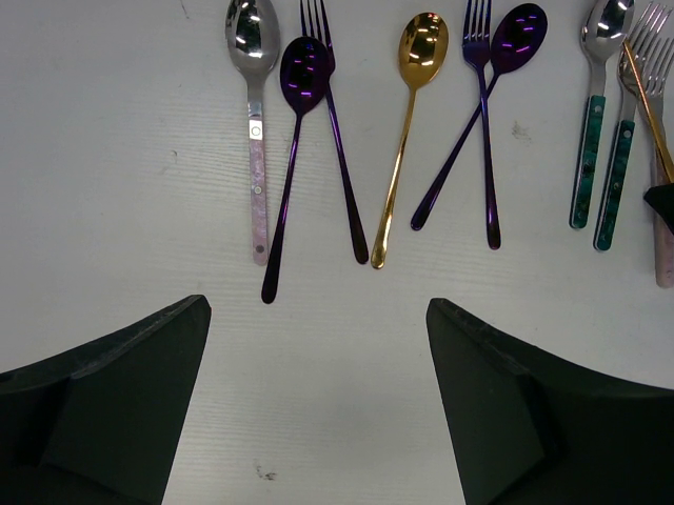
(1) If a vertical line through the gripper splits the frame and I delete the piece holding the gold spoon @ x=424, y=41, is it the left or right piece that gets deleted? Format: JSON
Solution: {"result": "right"}
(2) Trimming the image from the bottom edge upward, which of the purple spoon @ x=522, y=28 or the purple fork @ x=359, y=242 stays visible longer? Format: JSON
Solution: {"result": "the purple spoon"}
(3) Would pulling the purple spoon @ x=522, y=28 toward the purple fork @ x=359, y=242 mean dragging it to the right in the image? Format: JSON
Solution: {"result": "no"}
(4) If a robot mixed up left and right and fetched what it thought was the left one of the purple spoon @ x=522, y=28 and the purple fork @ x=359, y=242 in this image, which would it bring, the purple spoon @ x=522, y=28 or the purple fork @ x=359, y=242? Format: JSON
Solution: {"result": "the purple spoon"}
